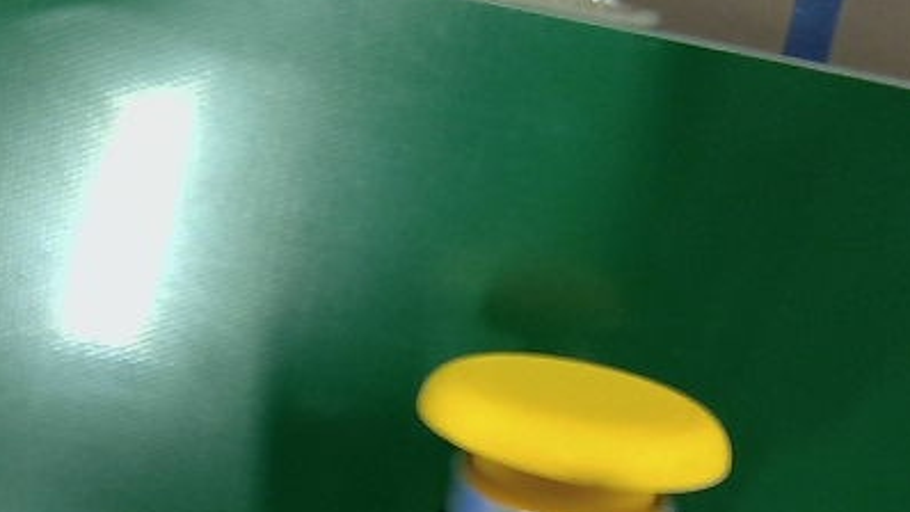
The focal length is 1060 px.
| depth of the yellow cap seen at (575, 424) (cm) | 13.8 |
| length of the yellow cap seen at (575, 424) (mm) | 42 |
